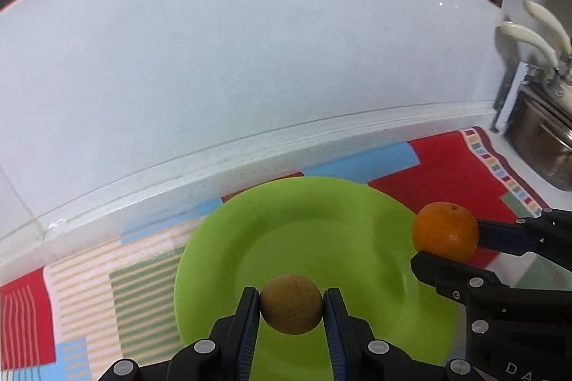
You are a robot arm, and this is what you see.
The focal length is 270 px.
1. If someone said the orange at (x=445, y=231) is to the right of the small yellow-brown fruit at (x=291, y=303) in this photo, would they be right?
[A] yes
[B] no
A
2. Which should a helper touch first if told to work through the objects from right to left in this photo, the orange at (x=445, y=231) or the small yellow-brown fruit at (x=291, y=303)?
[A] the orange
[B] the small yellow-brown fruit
A
